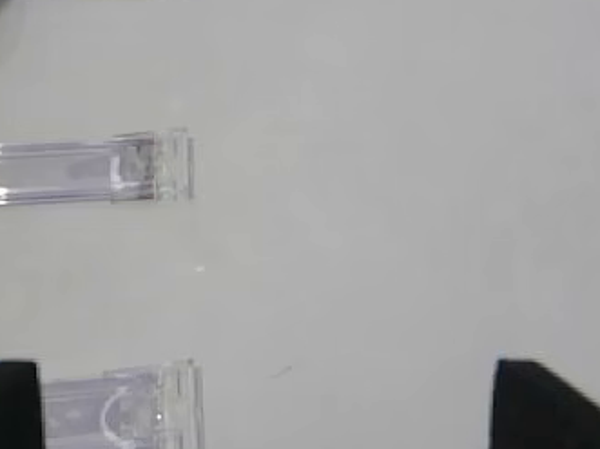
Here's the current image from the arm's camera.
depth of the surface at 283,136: 42.6 centimeters
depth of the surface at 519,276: 38.2 centimeters
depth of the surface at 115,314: 36.4 centimeters
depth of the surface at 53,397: 34.1 centimeters
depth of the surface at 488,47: 46.8 centimeters
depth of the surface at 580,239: 39.4 centimeters
